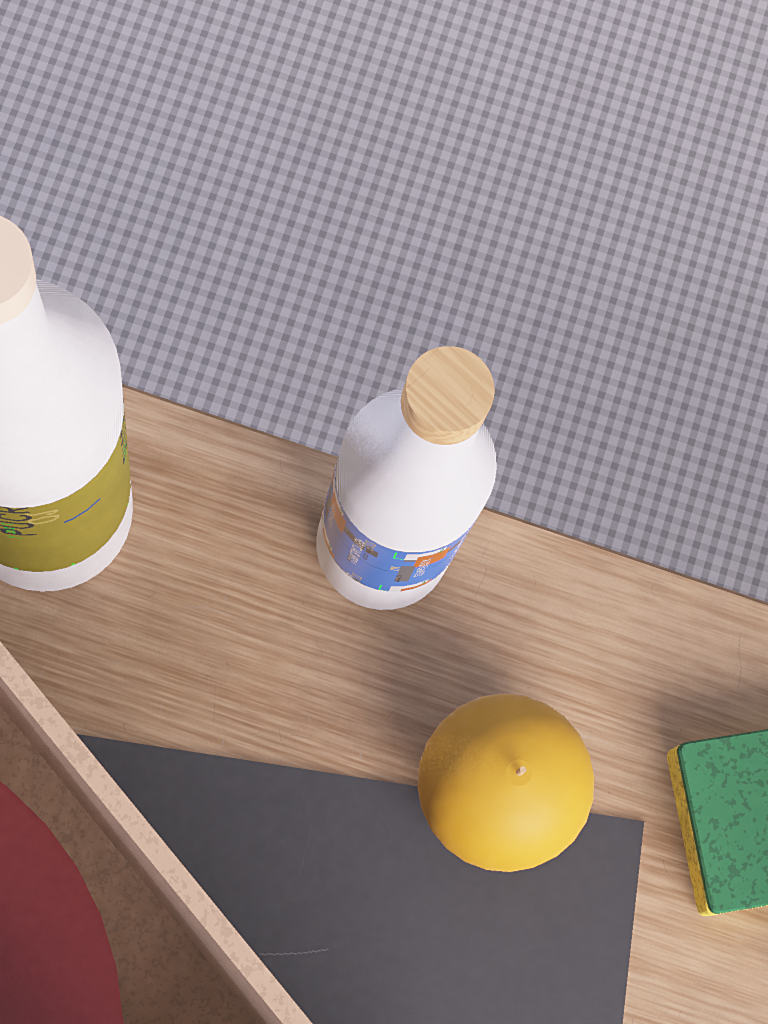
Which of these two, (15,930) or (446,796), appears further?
(446,796)

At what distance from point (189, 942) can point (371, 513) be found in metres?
0.21

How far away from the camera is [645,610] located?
0.90 meters

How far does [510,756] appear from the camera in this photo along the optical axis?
81.1 cm

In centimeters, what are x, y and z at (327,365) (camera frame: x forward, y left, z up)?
(157.9, 4.4, 11.5)

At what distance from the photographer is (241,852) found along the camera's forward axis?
2.814ft

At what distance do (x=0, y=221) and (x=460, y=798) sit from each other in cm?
32.7

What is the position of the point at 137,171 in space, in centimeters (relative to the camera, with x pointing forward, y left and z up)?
(160.3, 19.7, 27.2)

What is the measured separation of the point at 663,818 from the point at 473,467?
0.746ft

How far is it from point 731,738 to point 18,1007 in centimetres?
32.8

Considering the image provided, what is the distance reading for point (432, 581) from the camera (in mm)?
861

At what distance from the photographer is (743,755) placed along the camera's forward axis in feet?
2.84

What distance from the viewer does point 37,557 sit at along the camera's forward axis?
0.81 m

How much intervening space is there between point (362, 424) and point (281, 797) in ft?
0.64

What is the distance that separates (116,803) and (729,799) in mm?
322

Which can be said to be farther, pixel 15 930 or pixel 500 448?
pixel 500 448

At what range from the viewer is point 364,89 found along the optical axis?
5.379ft

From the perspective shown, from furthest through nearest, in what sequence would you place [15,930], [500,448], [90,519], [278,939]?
[500,448], [278,939], [90,519], [15,930]

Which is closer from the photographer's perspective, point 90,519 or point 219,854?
point 90,519

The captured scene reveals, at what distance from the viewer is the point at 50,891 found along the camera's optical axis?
72.0 cm

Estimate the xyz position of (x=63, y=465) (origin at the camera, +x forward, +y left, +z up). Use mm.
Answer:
(700, 112, 16)

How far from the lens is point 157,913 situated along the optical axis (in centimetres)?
84.5

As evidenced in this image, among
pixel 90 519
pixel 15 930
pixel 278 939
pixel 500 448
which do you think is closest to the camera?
pixel 15 930
